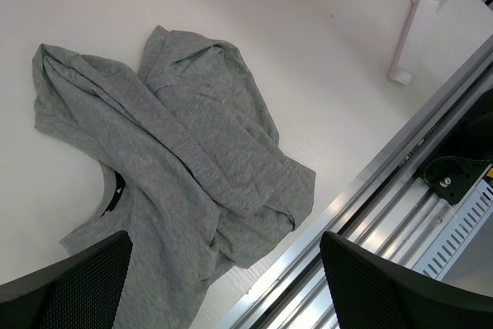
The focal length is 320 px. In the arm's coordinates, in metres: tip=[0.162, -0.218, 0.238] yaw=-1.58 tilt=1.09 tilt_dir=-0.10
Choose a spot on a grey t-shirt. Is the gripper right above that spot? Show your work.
Grey t-shirt: pixel (213, 196)
Where the gripper would land: (198, 254)
Gap right in the picture ≈ 0.013 m
Gap up in the picture ≈ 0.057 m
Picture right, in the arm's axes = (cos(yaw), sin(yaw)) = (cos(-1.58), sin(-1.58)) = (-0.009, -1.000)
Picture up, in the arm's axes = (-sin(yaw), cos(yaw)) = (1.000, -0.009)
Move = gap right · picture right + gap up · picture up = 0.013 · (-0.009, -1.000) + 0.057 · (1.000, -0.009) = (0.057, -0.014) m
Goal = tip + move = (0.162, -0.218) + (0.057, -0.014) = (0.219, -0.232) m
Distance to move = √(0.057² + (-0.014)²) = 0.059 m
Lined up (within 0.02 m)? 0.059 ≥ 0.02, so no
